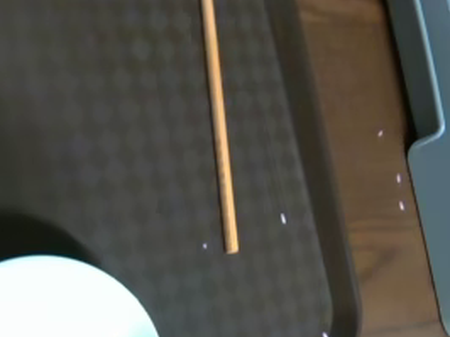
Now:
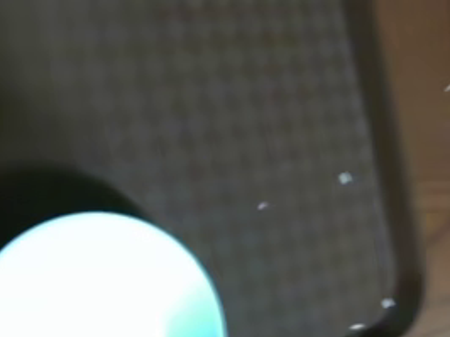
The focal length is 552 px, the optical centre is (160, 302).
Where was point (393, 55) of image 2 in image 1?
[327, 104]
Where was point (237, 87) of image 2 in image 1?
[181, 133]
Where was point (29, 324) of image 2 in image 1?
out of view
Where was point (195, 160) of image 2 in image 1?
[141, 201]
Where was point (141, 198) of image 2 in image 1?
[87, 239]
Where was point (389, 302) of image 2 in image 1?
[326, 336]
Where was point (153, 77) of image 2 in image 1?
[100, 123]
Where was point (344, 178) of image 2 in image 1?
[283, 219]
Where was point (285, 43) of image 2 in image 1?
[225, 92]
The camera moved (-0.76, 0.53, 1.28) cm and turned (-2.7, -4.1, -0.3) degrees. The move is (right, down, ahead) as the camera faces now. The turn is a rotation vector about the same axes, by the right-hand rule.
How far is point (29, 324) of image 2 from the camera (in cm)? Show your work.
Same point in image 1: out of view, so can't triangulate
Depth ≈ 25.5 cm
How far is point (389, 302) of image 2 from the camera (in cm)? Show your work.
Same point in image 1: (326, 336)
Lens distortion: small
Corrected for the turn = (326, 336) rotated by (2.7, 4.1, 0.3) degrees = (370, 311)
Disparity in x = 370 − 389 = -19 px
Pixels from centre = 370 − 160 = 210 px
Depth = (focal length × move right − pixels from centre × move ahead) / disparity = (552 × (-0.76) − 210 × 1.28) / (-19) = (-419.52 − 268.8) / (-19) = -688.32 / (-19) = 36.2 cm
